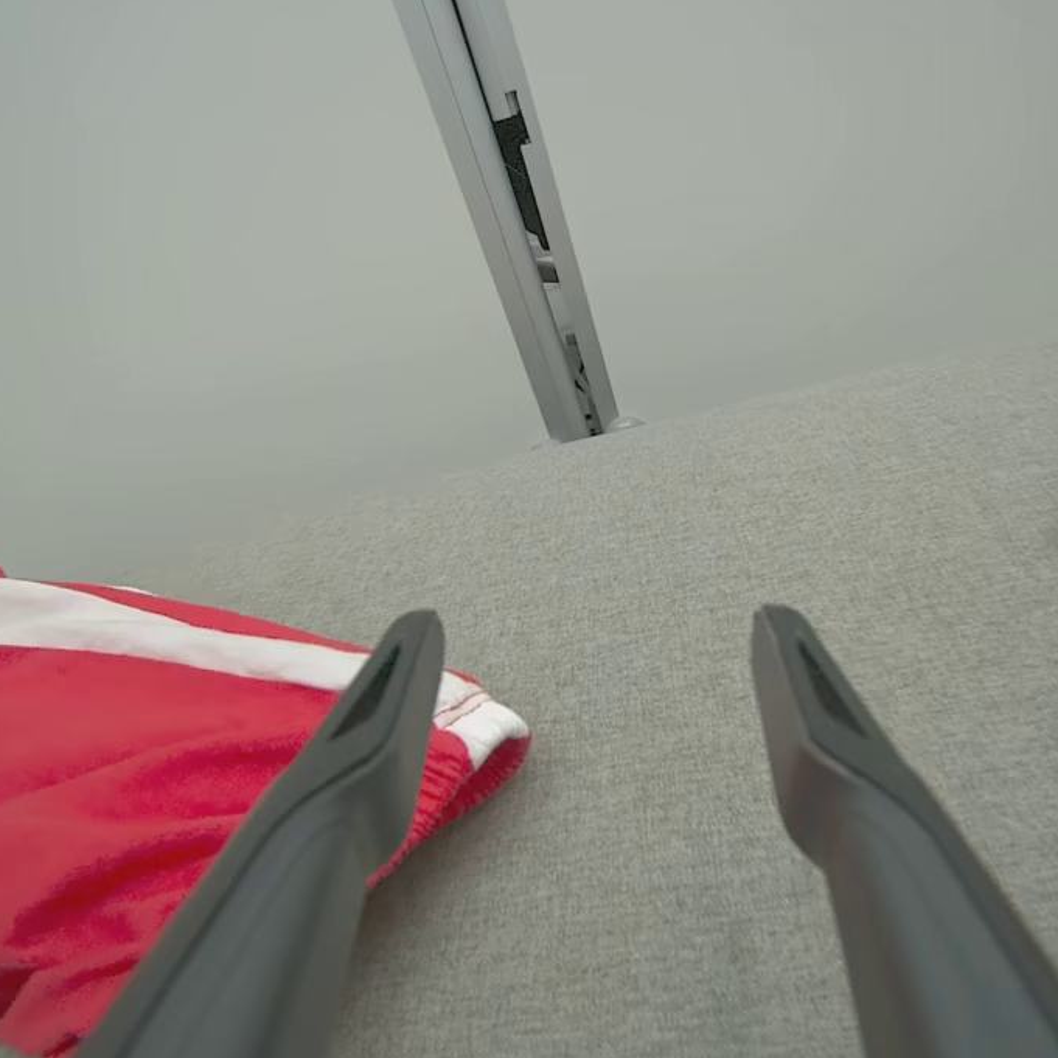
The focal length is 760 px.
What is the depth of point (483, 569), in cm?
29.2
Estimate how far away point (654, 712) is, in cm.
20.8
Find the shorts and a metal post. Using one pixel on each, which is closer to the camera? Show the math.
Shorts: pixel (30, 783), depth ~ 21.1 cm
Metal post: pixel (508, 210), depth ~ 58.9 cm
Compare the depths: 21.1 < 58.9
Closer: shorts
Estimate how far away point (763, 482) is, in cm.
29.4
